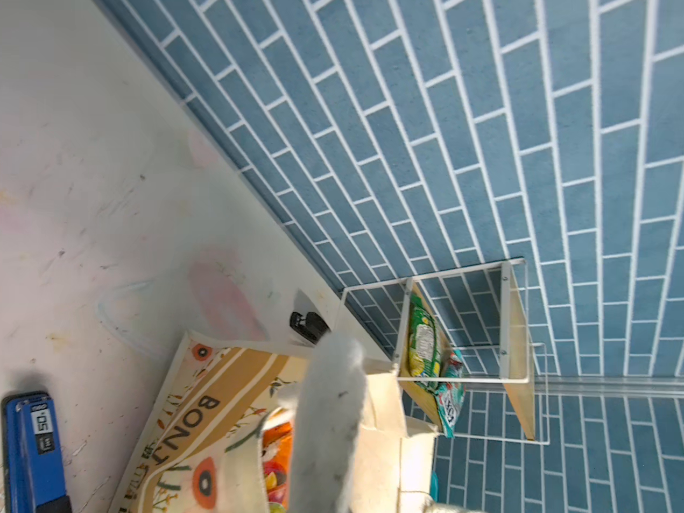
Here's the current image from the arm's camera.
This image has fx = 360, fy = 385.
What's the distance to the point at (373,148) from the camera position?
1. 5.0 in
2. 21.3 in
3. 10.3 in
2
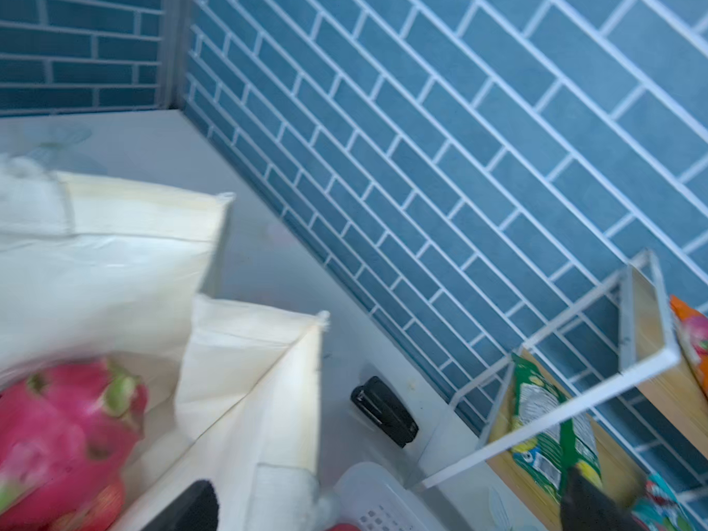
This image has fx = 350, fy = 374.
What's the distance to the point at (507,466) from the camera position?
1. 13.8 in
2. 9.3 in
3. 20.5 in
1
